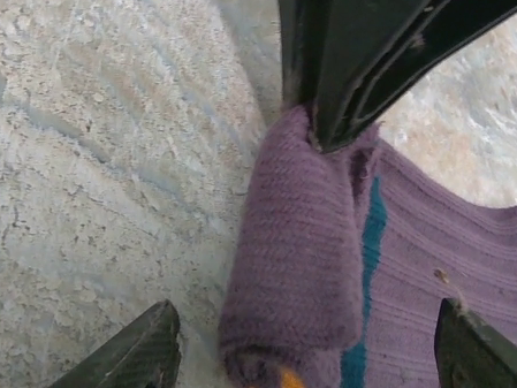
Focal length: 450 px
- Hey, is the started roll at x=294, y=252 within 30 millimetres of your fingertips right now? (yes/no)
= Yes.
